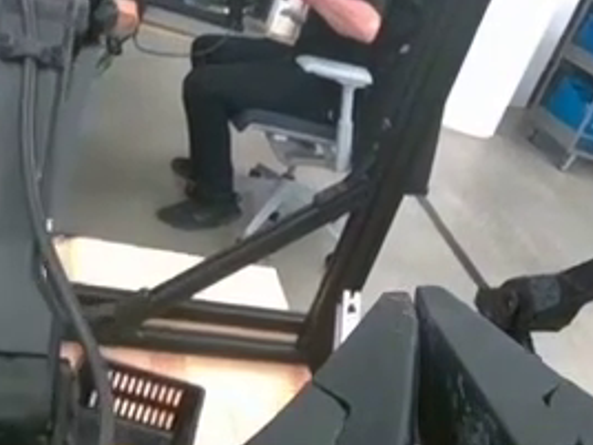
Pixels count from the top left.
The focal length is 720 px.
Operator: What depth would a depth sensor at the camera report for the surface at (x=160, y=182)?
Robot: Relative to the camera, the surface at (x=160, y=182) sits at a depth of 277.0 centimetres.
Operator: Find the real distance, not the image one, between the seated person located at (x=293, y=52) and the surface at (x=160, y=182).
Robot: The surface at (x=160, y=182) lies at a distance from the seated person located at (x=293, y=52) of about 77.8 centimetres.
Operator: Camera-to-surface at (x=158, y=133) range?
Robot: Looking through the camera, the surface at (x=158, y=133) is about 310.8 centimetres away.
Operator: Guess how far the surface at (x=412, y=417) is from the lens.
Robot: From where the picture was taken, the surface at (x=412, y=417) is about 7.0 centimetres away.
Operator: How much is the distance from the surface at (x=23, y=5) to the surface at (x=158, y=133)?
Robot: Measured in 3D, the distance from the surface at (x=23, y=5) to the surface at (x=158, y=133) is 278.8 centimetres.
